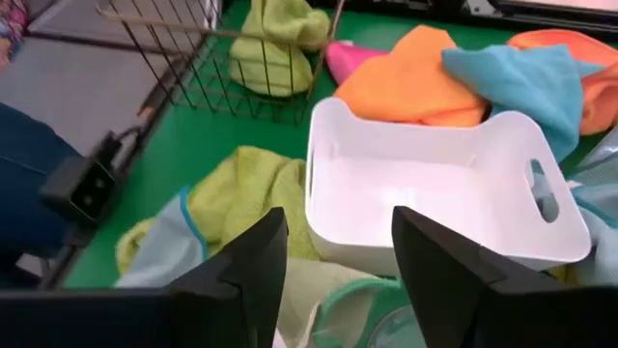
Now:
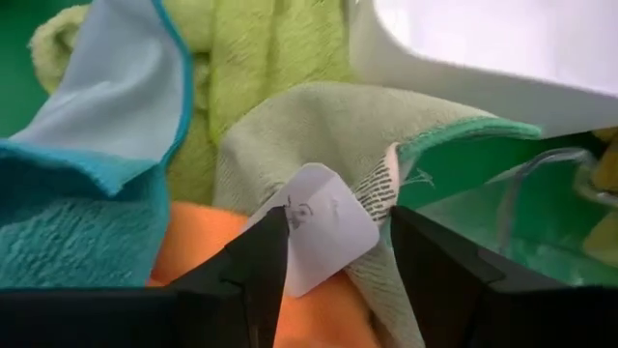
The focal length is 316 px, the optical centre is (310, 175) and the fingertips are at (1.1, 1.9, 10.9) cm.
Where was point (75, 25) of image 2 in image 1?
[144, 233]
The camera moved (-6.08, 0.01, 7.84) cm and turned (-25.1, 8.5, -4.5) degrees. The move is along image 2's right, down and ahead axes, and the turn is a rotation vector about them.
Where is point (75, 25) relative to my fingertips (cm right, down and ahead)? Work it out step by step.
In image 1: (144, 233)
Lens distortion: small
With the camera's turn undone = (144, 233) rotated by (25.1, -8.5, 4.5) degrees = (74, 73)
Disparity in y = 73 - 25 = 48 px
Pixels from centre = 73 - 175 = -102 px
Depth = (focal length * move down - pixels from centre * move ahead) / disparity = (316 * 0.01 - (-102) * 7.84) / 48 = (3.16 - (-799.68)) / 48 = 802.84 / 48 = 16.7 cm
Right of the camera ~ -12.6 cm
Down from the camera ~ -8.0 cm
From the fingertips = (right, down, depth) - fingertips = (-12.6, -8.0, 16.7) - (1.1, 1.9, 10.9) = (-13.7, -9.9, 5.8) cm
Would closing now pinch that exact spot? no
